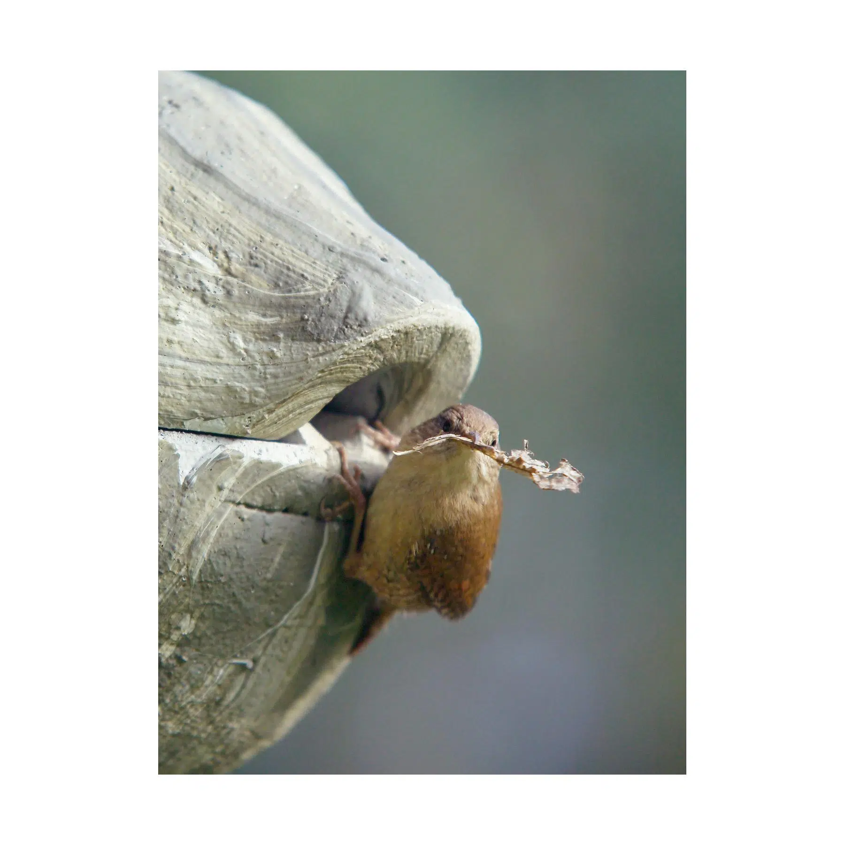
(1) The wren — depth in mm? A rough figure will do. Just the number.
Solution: 394
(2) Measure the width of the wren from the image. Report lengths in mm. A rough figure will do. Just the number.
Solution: 55
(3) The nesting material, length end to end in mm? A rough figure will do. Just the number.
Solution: 57
